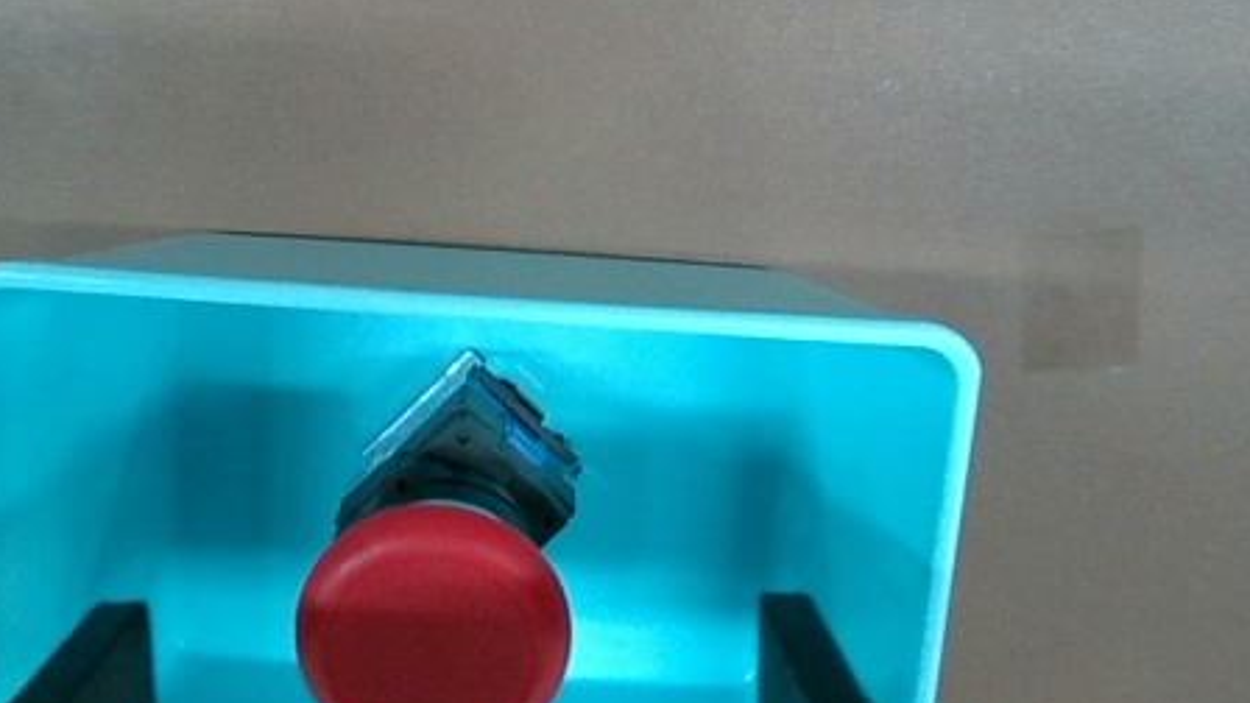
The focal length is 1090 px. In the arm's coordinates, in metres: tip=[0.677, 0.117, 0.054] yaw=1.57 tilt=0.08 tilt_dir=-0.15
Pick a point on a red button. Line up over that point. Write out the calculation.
Red button: at (431, 629)
Spot straight below the gripper: (459, 627)
Offset right in the picture ≈ -0.003 m
Offset up in the picture ≈ 0.005 m
Picture right, in the arm's axes = (cos(yaw), sin(yaw)) = (cos(1.57), sin(1.57)) = (0.001, 1.000)
Picture up, in the arm's axes = (-sin(yaw), cos(yaw)) = (-1.000, 0.001)
Move = offset right × picture right + offset up × picture up = -0.003 × (0.001, 1.000) + 0.005 × (-1.000, 0.001) = (-0.005, -0.003) m
Target = tip + move = (0.677, 0.117) + (-0.005, -0.003) = (0.672, 0.114) m
Length of the move = √((-0.005)² + (-0.003)²) = 0.006 m
Already lined up (within 0.02 m)? 0.006 < 0.02, so yes
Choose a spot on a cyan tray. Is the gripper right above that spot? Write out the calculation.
Cyan tray: at (464, 305)
Spot straight below the gripper: (459, 627)
Offset right in the picture ≈ 0.002 m
Offset up in the picture ≈ 0.047 m
Picture right, in the arm's axes = (cos(yaw), sin(yaw)) = (cos(1.57), sin(1.57)) = (0.001, 1.000)
Picture up, in the arm's axes = (-sin(yaw), cos(yaw)) = (-1.000, 0.001)
Move = offset right × picture right + offset up × picture up = 0.002 × (0.001, 1.000) + 0.047 × (-1.000, 0.001) = (-0.047, 0.002) m
Target = tip + move = (0.677, 0.117) + (-0.047, 0.002) = (0.630, 0.119) m
Length of the move = √((-0.047)² + 0.002²) = 0.047 m
Lined up (within 0.02 m)? 0.047 ≥ 0.02, so no
